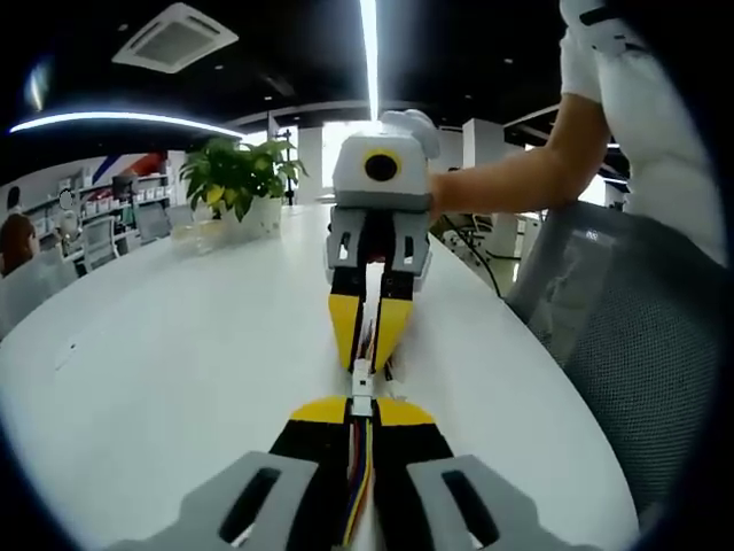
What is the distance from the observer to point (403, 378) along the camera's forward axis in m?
0.178

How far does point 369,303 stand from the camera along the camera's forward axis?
29.1cm

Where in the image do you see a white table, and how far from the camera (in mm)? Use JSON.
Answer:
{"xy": [173, 346], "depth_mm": 193}

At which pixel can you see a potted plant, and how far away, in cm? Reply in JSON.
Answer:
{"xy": [241, 178], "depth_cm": 54.3}

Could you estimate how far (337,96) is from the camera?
3.901 metres

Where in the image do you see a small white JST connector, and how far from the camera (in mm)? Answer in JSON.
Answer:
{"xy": [361, 382], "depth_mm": 129}

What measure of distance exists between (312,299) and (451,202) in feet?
0.686

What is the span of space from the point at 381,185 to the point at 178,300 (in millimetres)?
335

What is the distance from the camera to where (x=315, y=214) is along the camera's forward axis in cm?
115.8

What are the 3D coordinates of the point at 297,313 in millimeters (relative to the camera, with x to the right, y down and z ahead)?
(-76, 32, 267)

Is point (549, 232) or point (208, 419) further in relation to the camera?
point (549, 232)

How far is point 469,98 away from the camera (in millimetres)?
3231

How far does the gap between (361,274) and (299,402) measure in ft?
0.335

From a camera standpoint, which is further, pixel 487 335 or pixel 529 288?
pixel 529 288

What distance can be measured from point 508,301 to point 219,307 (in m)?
0.395

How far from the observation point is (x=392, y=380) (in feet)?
0.575

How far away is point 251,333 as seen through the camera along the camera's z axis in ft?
0.748

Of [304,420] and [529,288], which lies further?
[529,288]

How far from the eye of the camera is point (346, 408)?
10.2 cm

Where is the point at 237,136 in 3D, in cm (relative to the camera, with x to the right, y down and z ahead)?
(-325.5, -385.1, 473.0)

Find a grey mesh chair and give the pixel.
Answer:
(642, 346)
